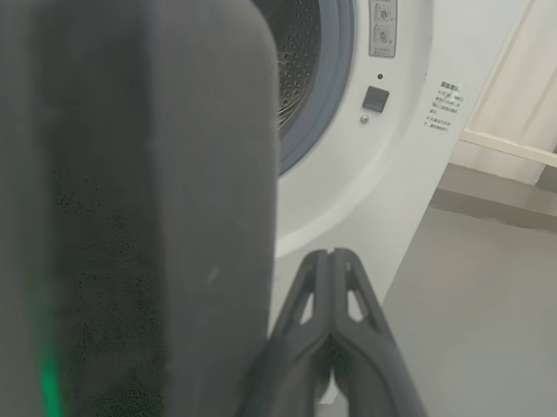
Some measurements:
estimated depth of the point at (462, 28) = 371 mm
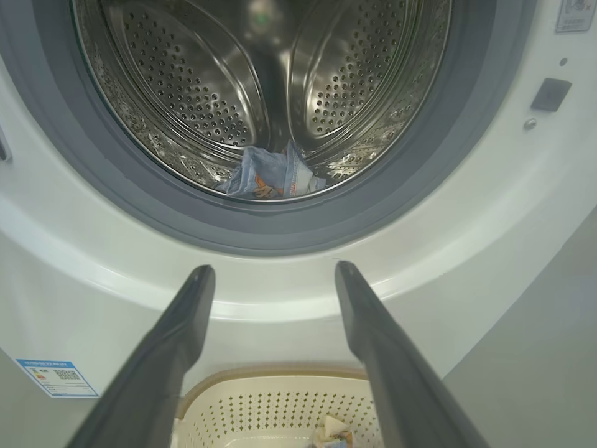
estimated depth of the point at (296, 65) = 460 mm
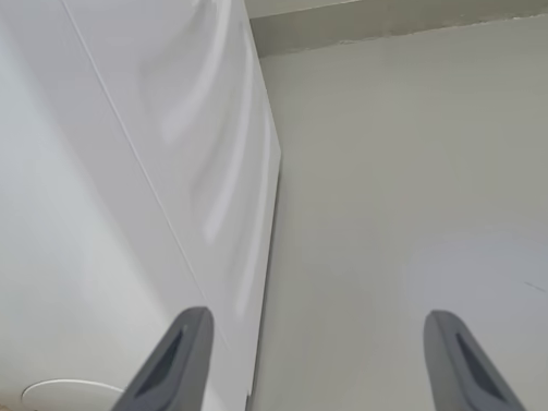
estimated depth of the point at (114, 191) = 279 mm
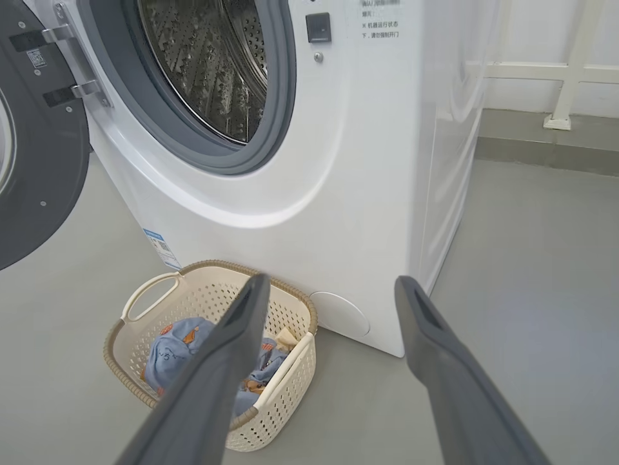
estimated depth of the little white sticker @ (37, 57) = 414 mm
